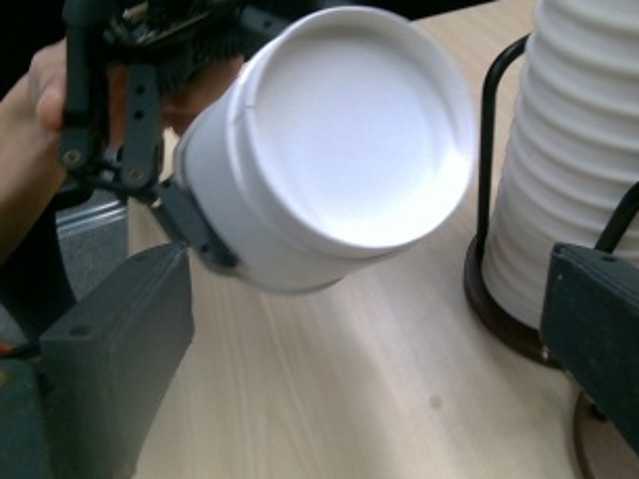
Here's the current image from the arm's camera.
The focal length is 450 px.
Question: Who's closer to the camera, the cup at (344, 144) or pixel (105, 346)? Answer in JSON.
Answer: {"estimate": "pixel (105, 346)"}

Question: Please report the distance between the lens and pixel (252, 280). [inches] A rough figure will do. Answer in JSON.
Answer: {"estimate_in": 6}

Question: Which one is closer to the lens, pixel (519, 265) or pixel (98, 280), in this image? Answer in JSON.
Answer: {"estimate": "pixel (519, 265)"}

Question: How far does the camera sit from pixel (123, 238) in inches? A rough figure will do. Answer in JSON.
Answer: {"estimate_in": 52}

Question: For this image, is the camera closer to pixel (352, 242) or not, when compared with pixel (540, 244)? Answer in JSON.
Answer: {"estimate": true}

